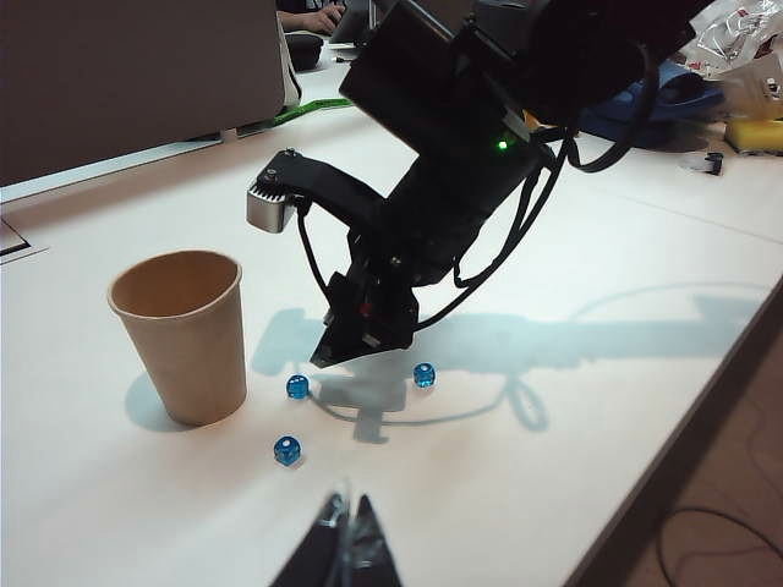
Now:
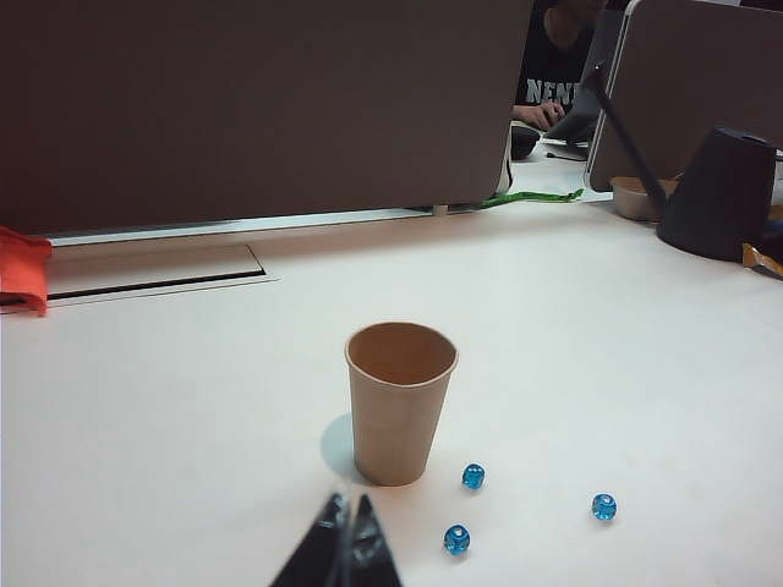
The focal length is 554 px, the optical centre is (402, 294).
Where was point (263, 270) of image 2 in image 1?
[27, 243]
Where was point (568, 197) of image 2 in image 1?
hidden
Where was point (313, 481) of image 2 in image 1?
[122, 444]
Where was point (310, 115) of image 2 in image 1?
[34, 50]
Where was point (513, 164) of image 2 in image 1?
[299, 75]
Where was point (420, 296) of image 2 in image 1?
[220, 228]
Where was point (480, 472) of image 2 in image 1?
[302, 381]
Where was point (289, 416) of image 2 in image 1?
[84, 388]
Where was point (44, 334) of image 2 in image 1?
out of view
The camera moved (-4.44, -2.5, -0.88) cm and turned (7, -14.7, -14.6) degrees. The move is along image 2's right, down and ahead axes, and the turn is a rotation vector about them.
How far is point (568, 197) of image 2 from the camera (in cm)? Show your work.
In image 1: hidden, so can't triangulate
Estimated depth ≈ 104.7 cm
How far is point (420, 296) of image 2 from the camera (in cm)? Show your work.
In image 1: (220, 228)
Lens distortion: small
With the camera's turn undone = (220, 228) rotated by (-7, 14.7, 14.6) degrees = (381, 273)
Parallax in x = 381 - 420 = -39 px
Pixels from centre = 381 - 402 = -21 px
Depth = (focal length · move right - pixels from centre · move ahead) / parallax = (554 · (-4.44) - (-21) · (-0.88)) / (-39) = (-2459.76 - 18.48) / (-39) = -2478.24 / (-39) = 63.5 cm
